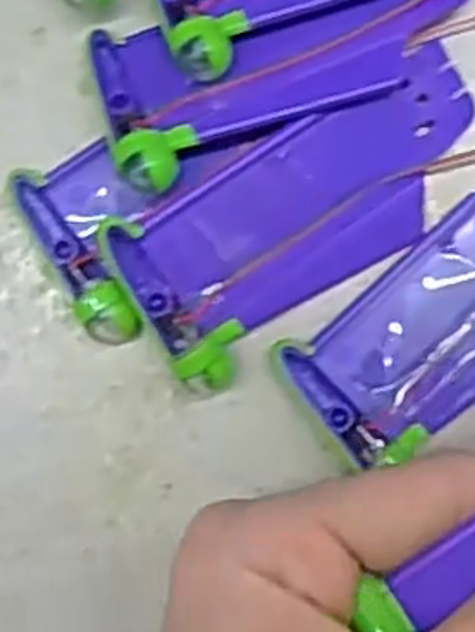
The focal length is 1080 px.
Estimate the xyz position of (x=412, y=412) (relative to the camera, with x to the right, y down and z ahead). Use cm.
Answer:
(4.0, 2.2, 24.7)

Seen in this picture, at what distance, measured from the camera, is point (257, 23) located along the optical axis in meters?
0.238

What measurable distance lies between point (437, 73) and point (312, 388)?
0.078 meters

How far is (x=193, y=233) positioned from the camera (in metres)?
0.243

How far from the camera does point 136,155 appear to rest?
0.233 m

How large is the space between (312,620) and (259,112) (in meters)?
0.109

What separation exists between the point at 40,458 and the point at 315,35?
114 millimetres

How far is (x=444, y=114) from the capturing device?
0.247m

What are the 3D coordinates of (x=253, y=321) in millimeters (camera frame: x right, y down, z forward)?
(4, 1, 247)

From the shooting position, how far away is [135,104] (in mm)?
243

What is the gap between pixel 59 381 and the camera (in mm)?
255

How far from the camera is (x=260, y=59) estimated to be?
9.48 inches

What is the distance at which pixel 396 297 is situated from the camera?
0.814ft

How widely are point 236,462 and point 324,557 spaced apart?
6.0 cm

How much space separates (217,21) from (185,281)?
0.058 metres

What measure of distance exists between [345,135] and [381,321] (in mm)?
43

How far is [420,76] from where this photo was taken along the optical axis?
24.4cm

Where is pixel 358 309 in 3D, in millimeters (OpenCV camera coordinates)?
(28, -2, 248)
